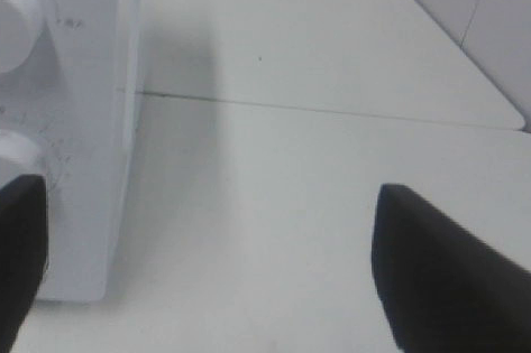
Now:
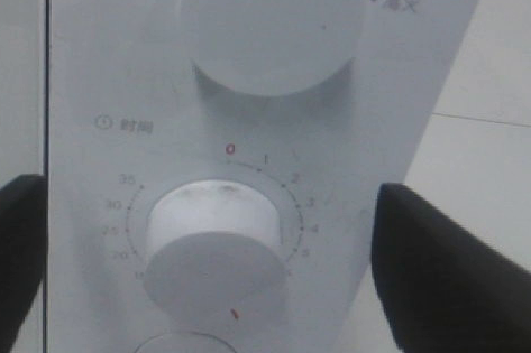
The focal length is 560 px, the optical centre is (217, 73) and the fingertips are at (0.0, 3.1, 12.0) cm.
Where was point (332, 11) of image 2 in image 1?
[11, 29]
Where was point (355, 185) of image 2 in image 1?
[85, 130]
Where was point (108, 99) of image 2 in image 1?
out of view
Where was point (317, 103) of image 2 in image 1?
[45, 82]
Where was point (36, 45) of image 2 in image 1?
out of view
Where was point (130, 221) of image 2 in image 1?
out of view
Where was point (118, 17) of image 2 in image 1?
out of view
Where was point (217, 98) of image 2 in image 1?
out of view
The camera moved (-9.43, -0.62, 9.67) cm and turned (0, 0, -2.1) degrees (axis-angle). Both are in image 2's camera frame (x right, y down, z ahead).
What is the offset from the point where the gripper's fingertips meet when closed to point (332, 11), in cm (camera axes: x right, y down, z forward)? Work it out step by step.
Same point in image 1: (11, 29)
Lens distortion: small
With the camera's turn undone = (11, 29) rotated by (0, 0, 2.1) degrees = (13, 21)
Shift in x = 13 − 332 = -319 px
Pixels from centre = 13 − 217 = -204 px
Depth = (focal length × move right − pixels from centre × move ahead) ÷ shift = (560 × (-9.43) − (-204) × 9.67) ÷ (-319) = (-5280.8 − (-1972.68)) ÷ (-319) = -3308.12 ÷ (-319) = 10.4 cm
Right of the camera = (x − centre x) × depth ÷ focal length = (332 − 217) × 10.4 ÷ 560 = 2.1 cm
Down from the camera = (y − centre y) × depth ÷ focal length = (11 − 73) × 10.4 ÷ 560 = -1.2 cm
Offset = (right, down, depth) − fingertips = (2.1, -1.2, 10.4) − (0.0, 3.1, 12.0) = (2.1, -4.3, -1.6) cm
Is that point where the fingertips would close? no
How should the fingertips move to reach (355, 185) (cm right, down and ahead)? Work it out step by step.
Same point in image 1: (85, 130)
Lens distortion: small
With the camera's turn undone = (85, 130) rotated by (0, 0, 2.1) degrees = (83, 125)
Shift in x = 83 − 355 = -272 px
Pixels from centre = 83 − 217 = -134 px
Depth = (focal length × move right − pixels from centre × move ahead) ÷ shift = (560 × (-9.43) − (-134) × 9.67) ÷ (-272) = (-5280.8 − (-1295.78)) ÷ (-272) = -3985.02 ÷ (-272) = 14.7 cm
Right of the camera = (x − centre x) × depth ÷ focal length = (355 − 217) × 14.7 ÷ 560 = 3.6 cm
Down from the camera = (y − centre y) × depth ÷ focal length = (185 − 73) × 14.7 ÷ 560 = 2.9 cm
Offset = (right, down, depth) − fingertips = (3.6, 2.9, 14.7) − (0.0, 3.1, 12.0) = (3.6, -0.2, 2.7) cm
Is that point where the fingertips would close? no
